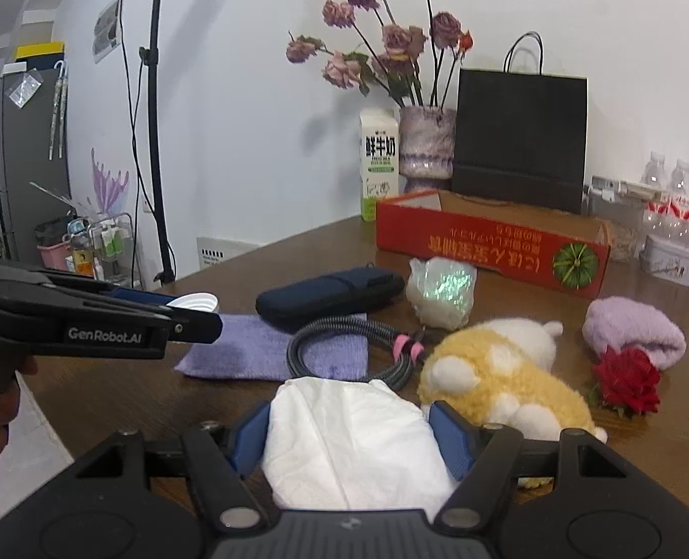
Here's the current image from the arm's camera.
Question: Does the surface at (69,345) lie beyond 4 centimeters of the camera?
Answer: Yep

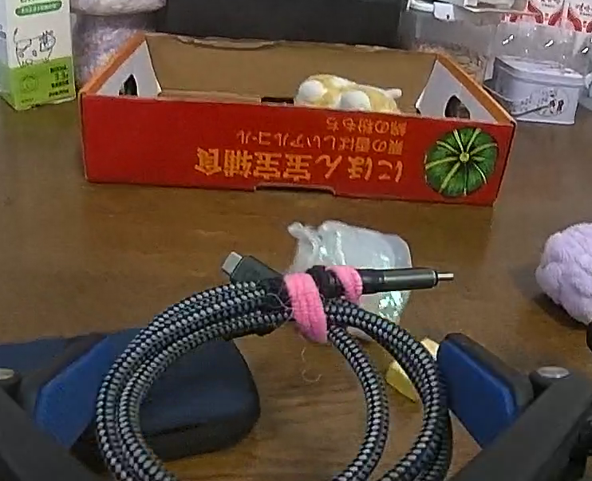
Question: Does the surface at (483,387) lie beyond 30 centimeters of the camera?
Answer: Nope

